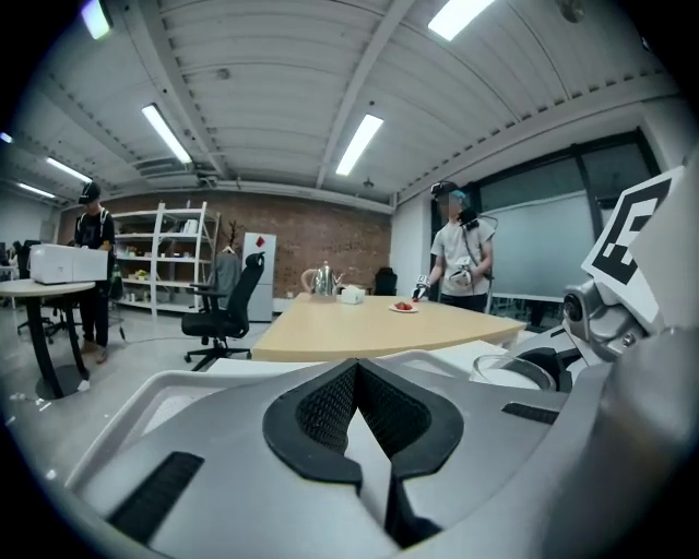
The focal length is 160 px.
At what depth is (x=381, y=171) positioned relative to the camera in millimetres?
2725

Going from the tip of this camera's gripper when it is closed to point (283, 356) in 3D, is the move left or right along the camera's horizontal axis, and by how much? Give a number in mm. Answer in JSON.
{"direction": "left", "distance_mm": 147}

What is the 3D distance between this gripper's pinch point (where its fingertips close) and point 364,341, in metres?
0.295

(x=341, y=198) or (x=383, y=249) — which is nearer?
(x=341, y=198)

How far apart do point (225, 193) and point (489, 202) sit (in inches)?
188.02

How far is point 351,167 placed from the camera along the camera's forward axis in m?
2.171

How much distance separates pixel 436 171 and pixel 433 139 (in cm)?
72.4

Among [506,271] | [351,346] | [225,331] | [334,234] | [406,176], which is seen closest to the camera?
[351,346]

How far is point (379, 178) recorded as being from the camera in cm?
295.8

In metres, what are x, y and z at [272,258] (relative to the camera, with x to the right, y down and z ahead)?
(-1.337, -0.316, 2.528)

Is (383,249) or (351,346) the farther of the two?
(383,249)

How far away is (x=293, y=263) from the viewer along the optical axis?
3194mm

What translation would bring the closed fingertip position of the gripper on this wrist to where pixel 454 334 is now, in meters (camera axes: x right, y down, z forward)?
(0.291, 0.117, 0.324)

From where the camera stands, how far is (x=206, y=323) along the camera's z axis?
100.4 cm

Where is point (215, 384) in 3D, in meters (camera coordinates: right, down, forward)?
(-0.146, 0.114, 0.125)

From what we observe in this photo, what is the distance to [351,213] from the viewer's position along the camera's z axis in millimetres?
3587

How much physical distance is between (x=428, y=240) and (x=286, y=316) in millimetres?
3088

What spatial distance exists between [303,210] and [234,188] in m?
1.449

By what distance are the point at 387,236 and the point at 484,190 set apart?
2.275 m

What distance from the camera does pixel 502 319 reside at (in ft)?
2.041

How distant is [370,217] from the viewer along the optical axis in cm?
375.1

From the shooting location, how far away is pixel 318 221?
3.342 m

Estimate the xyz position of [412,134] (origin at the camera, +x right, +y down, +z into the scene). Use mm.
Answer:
(778, -1925, 1747)

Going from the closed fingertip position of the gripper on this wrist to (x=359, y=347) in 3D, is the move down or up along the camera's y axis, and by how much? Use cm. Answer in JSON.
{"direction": "down", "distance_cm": 10.2}

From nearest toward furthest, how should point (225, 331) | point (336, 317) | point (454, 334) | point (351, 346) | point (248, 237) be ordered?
1. point (351, 346)
2. point (454, 334)
3. point (336, 317)
4. point (225, 331)
5. point (248, 237)

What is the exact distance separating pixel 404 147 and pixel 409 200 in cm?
133.9

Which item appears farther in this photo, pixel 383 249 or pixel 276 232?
pixel 383 249
